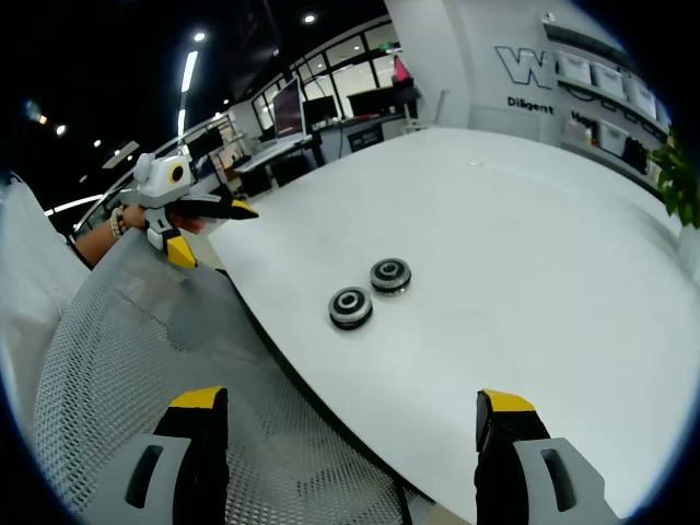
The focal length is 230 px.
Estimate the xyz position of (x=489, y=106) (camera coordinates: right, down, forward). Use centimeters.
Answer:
(81.8, -103.1, 91.6)

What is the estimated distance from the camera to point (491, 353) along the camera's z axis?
0.509 feet

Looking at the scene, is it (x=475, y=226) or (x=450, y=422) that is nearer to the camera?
(x=450, y=422)

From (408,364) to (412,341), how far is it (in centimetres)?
2.2

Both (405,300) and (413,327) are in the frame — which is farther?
(405,300)

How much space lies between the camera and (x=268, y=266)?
0.371 m

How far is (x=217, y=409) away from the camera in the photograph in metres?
0.074

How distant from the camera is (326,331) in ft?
0.754

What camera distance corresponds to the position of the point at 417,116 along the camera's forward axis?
5.248ft

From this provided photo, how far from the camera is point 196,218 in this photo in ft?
0.894

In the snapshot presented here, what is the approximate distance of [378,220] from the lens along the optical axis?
0.360 meters

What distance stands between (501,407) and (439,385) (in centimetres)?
8.6

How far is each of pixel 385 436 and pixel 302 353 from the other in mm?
116

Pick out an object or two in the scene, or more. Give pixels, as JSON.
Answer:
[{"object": "mesh", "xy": [165, 350]}]

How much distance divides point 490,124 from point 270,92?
13.351ft

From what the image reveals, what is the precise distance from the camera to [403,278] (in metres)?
0.233

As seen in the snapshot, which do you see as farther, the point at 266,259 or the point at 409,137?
the point at 409,137

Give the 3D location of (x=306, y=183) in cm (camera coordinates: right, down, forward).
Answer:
(-15.1, -31.2, 70.2)
